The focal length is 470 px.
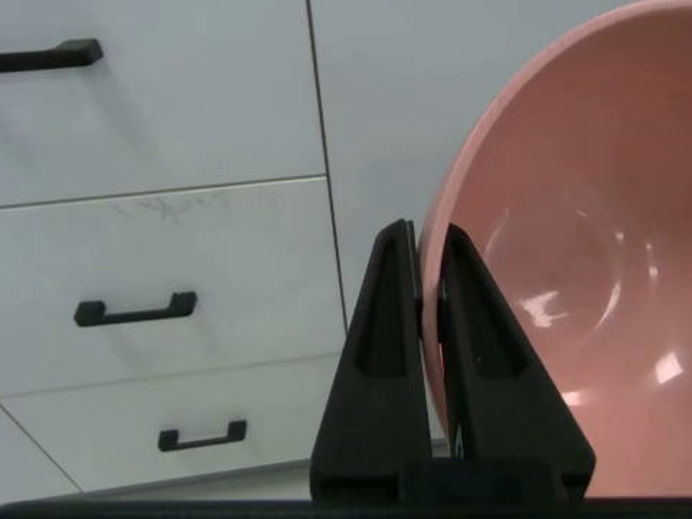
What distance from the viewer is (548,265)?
16.2cm

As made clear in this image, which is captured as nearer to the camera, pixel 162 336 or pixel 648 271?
pixel 648 271

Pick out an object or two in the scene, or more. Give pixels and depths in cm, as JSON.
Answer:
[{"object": "pink bowl", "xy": [637, 274], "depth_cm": 16.2}]

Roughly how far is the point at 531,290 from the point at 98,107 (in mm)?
324

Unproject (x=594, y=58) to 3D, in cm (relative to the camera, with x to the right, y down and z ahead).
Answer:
(6.5, -5.2, 11.8)

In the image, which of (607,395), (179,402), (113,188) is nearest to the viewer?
(607,395)

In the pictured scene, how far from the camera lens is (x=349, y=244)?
0.435 meters

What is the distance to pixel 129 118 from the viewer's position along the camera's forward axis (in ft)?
1.168

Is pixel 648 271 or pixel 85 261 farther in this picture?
pixel 85 261

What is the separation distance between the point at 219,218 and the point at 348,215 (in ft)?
0.351

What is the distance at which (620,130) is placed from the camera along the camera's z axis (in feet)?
0.450

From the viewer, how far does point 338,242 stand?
43.5cm

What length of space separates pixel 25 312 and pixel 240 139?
10.60 inches

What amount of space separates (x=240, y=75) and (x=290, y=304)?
21.9 centimetres

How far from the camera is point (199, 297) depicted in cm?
46.0

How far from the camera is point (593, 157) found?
0.478 feet

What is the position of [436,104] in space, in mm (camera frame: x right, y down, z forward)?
(70, -119, 362)

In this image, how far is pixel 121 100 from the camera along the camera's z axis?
0.348 metres
